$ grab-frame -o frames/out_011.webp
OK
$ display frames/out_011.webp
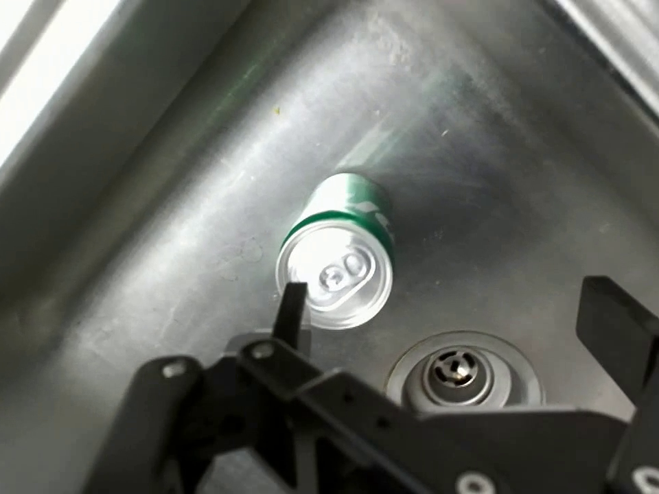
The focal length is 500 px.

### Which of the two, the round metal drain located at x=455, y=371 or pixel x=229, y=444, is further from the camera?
the round metal drain located at x=455, y=371

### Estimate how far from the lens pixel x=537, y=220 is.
approx. 32.1 centimetres

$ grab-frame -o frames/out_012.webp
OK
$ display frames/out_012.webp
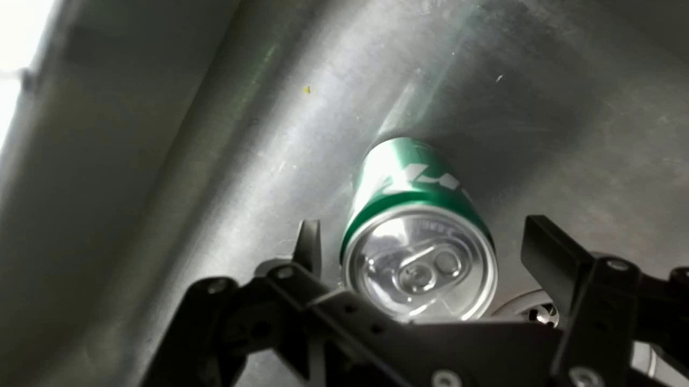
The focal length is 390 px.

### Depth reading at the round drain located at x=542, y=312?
approx. 27.2 centimetres

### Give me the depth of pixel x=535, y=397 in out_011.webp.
approx. 36.2 centimetres

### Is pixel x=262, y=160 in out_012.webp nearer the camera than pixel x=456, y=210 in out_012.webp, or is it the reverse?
pixel x=456, y=210 in out_012.webp

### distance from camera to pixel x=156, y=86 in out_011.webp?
approx. 27.1 centimetres

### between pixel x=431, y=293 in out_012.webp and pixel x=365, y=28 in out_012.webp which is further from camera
pixel x=365, y=28 in out_012.webp

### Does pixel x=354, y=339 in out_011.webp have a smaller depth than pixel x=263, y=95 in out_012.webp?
no

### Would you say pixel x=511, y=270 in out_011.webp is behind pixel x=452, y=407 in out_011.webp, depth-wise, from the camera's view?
no

